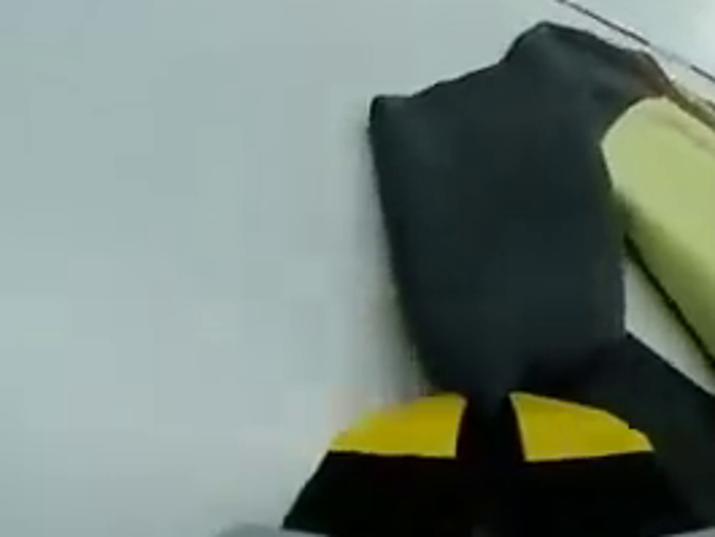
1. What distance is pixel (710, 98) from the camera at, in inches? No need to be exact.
About 14 in from the camera.
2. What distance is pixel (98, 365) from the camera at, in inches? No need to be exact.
About 5 in from the camera.
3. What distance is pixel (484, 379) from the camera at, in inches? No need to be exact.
About 5 in from the camera.
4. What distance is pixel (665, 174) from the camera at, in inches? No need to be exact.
About 9 in from the camera.
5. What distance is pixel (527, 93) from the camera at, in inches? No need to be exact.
About 9 in from the camera.
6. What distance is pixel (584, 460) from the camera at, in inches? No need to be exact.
About 4 in from the camera.
